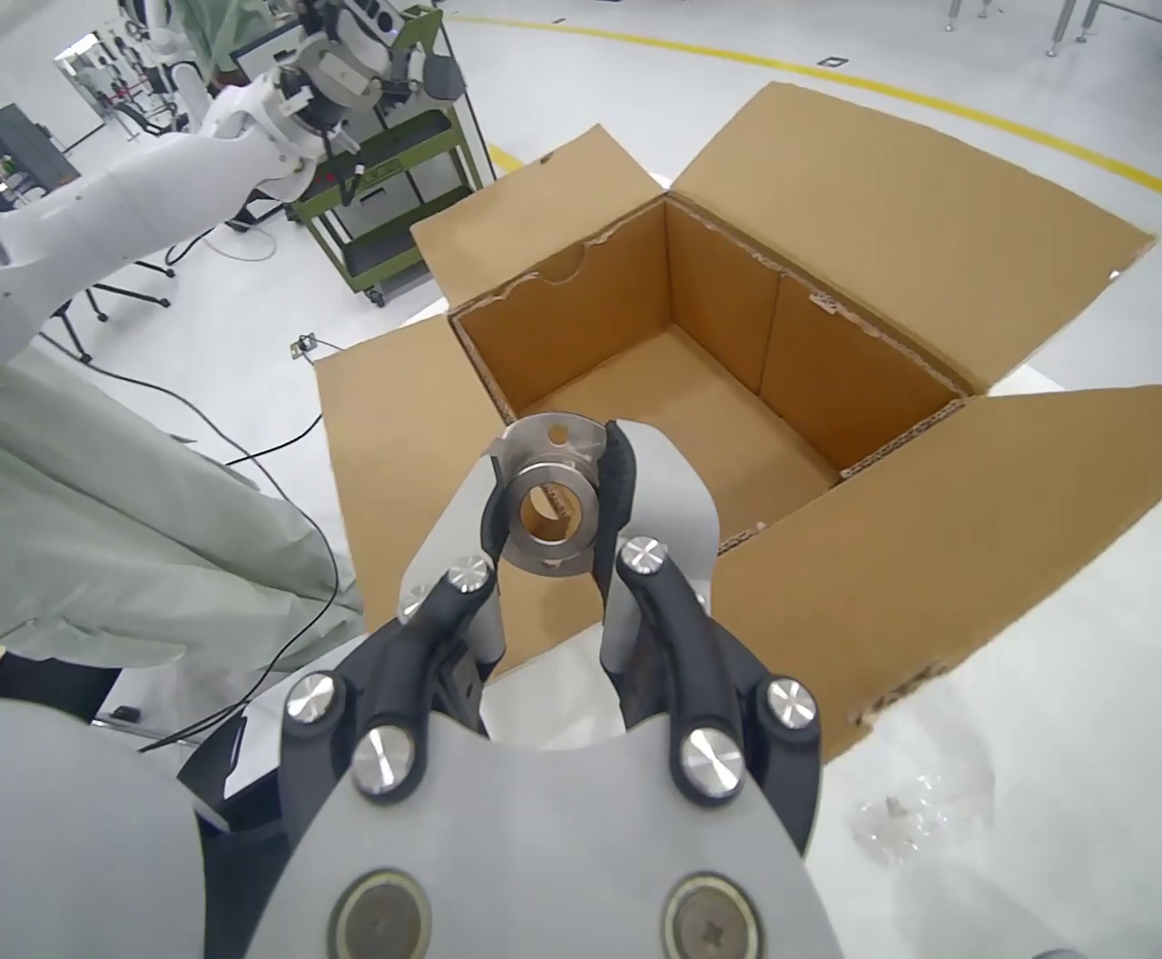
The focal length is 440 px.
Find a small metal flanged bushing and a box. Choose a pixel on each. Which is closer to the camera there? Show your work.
Small metal flanged bushing: at (546, 450), depth ~ 13.2 cm
Box: at (817, 311), depth ~ 28.3 cm
Comparison: 13.2 < 28.3
Answer: small metal flanged bushing
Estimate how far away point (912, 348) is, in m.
0.236
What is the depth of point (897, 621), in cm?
18.4
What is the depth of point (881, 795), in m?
0.269
